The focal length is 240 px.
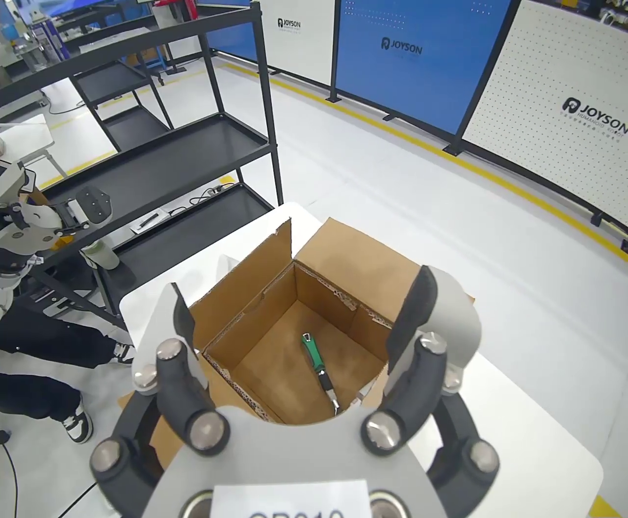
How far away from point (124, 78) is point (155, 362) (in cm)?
195.6

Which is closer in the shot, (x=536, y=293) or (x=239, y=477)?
(x=239, y=477)

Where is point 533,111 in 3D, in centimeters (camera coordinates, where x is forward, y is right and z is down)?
(146.5, 161.6, -107.5)

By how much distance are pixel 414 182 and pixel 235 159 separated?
1480mm

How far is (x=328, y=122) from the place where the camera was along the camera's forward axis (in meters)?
2.312

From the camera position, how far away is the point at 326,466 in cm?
5.7

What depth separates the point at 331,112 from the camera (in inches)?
96.45

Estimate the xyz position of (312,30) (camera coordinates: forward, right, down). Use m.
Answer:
(2.353, 0.110, -2.516)

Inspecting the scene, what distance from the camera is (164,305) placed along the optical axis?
9.7cm

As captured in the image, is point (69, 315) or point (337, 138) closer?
point (69, 315)

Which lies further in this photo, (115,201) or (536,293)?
(536,293)

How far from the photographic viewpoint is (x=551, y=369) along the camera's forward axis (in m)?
1.014

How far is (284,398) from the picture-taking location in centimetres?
47.5

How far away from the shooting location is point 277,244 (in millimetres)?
383

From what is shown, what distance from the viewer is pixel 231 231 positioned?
3.446 feet

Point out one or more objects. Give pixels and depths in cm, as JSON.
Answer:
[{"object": "black shelving rack", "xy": [187, 142], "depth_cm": 86.3}]

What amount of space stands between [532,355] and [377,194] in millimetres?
1251

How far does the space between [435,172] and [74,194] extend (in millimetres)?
2160
